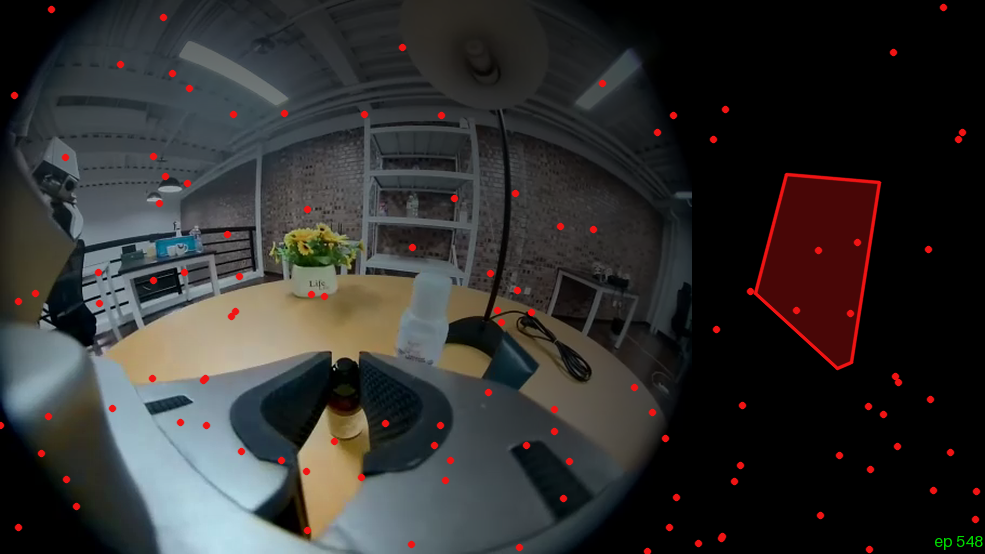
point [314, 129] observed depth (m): 2.12
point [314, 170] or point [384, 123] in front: point [384, 123]
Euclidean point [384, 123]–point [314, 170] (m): 1.25
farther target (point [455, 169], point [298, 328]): point [455, 169]
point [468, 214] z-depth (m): 1.64
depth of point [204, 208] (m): 3.90
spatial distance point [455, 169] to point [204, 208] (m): 6.05
